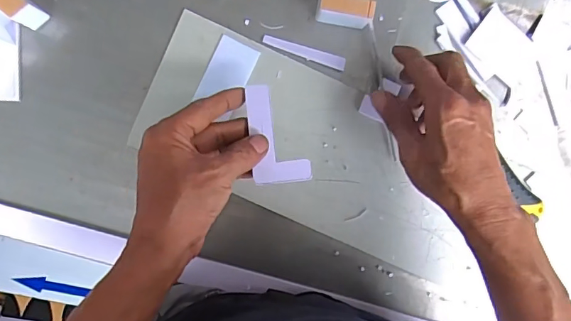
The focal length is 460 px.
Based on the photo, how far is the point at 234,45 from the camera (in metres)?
0.42

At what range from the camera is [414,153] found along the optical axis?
34.8cm

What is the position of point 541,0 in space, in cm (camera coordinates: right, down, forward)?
(24.4, -15.3, 43.7)

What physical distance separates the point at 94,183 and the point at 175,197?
6.71 inches

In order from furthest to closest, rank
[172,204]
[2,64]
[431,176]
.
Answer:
[2,64] → [431,176] → [172,204]

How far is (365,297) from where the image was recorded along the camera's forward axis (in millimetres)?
456

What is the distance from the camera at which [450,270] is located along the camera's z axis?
45.0 centimetres

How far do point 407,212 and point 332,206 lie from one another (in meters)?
0.07

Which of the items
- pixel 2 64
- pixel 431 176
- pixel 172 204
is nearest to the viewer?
pixel 172 204

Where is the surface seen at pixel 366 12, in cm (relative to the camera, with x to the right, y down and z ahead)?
(6.9, -12.7, 39.2)

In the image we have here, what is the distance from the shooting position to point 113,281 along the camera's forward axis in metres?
0.29

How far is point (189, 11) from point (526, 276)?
0.35 meters

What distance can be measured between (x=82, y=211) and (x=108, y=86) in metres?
0.12

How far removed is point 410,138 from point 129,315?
23.6cm

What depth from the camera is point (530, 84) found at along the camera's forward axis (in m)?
0.44

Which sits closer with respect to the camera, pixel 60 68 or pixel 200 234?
pixel 200 234

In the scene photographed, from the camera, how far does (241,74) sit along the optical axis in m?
0.43

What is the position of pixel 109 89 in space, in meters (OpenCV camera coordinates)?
(-0.169, -0.069, 0.441)

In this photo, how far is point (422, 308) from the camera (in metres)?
0.45

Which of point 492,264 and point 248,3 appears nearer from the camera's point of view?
point 492,264

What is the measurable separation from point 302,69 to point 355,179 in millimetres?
116

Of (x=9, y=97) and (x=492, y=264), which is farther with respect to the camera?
(x=9, y=97)

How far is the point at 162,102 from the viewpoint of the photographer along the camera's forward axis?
1.398ft
